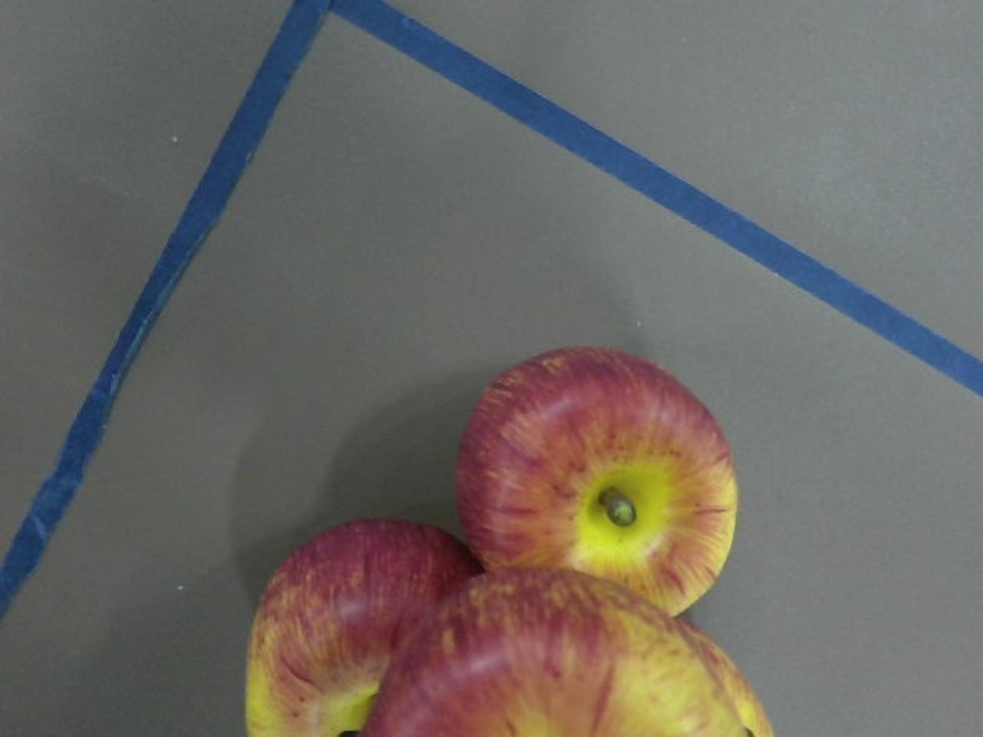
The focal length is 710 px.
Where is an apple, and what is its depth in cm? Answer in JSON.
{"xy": [595, 467], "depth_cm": 16.1}
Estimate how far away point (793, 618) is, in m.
0.23
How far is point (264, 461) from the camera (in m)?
0.21
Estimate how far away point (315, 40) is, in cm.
20.3
